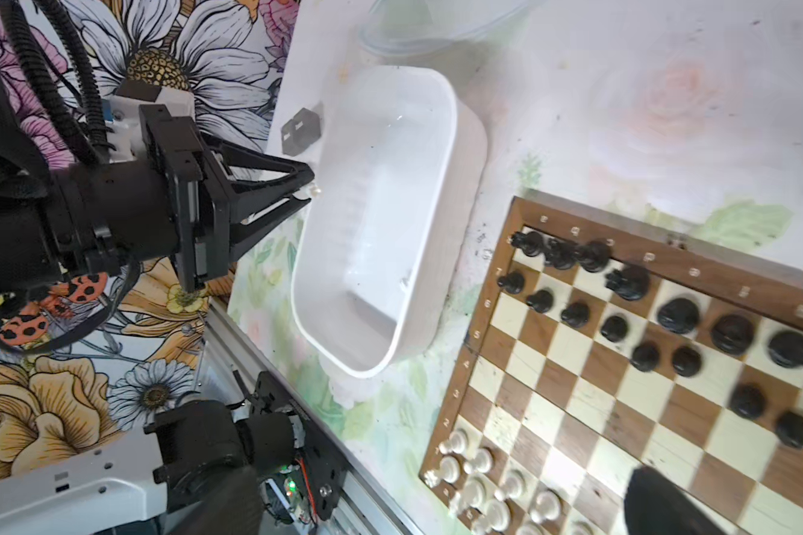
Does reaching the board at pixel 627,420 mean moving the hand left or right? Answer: right
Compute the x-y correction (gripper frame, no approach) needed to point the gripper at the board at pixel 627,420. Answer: right: 117 millimetres and down: 110 millimetres
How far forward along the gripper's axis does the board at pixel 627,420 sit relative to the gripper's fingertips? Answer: 120 millimetres
